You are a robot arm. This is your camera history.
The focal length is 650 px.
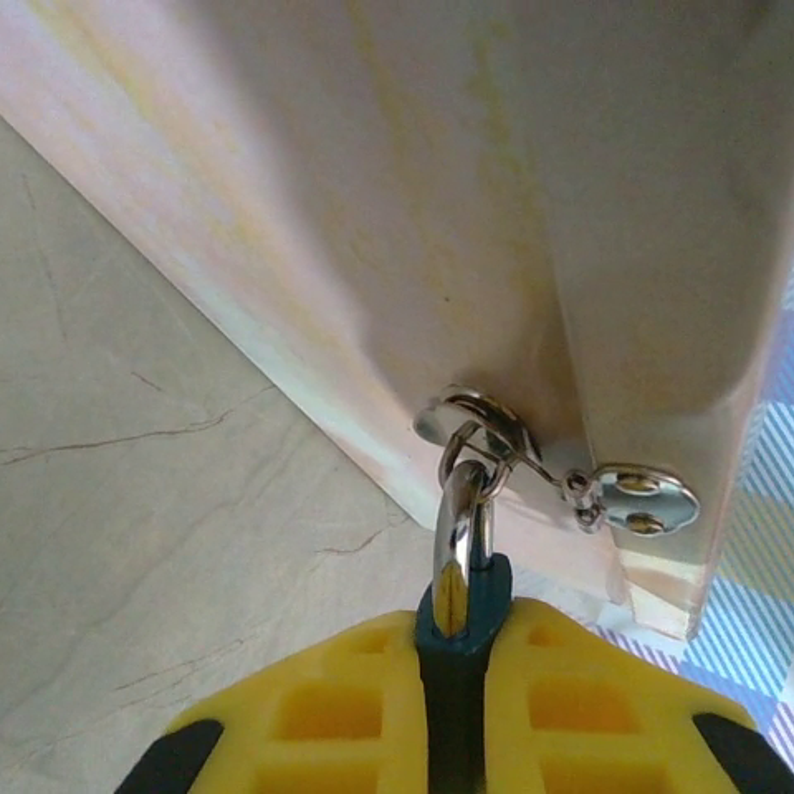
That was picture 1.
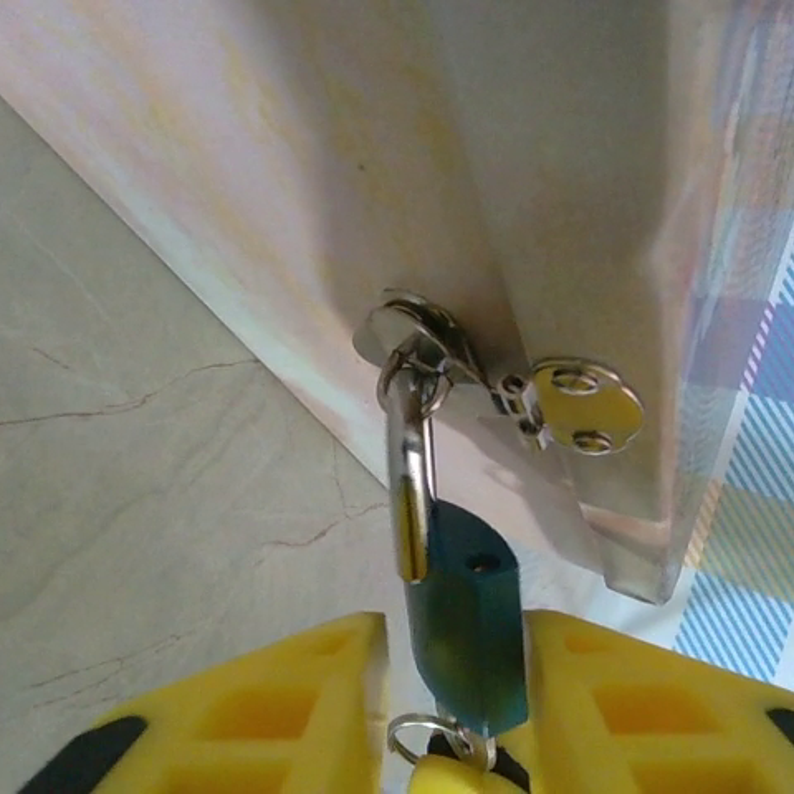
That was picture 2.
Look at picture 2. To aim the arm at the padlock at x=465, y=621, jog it 0.2 cm right and 1.1 cm up.
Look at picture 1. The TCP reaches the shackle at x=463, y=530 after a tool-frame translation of 0.1 cm right, 2.3 cm up and 0.4 cm back.
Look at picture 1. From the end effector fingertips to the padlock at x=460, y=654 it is 1.9 cm.
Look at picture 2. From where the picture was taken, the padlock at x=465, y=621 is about 8.2 cm away.
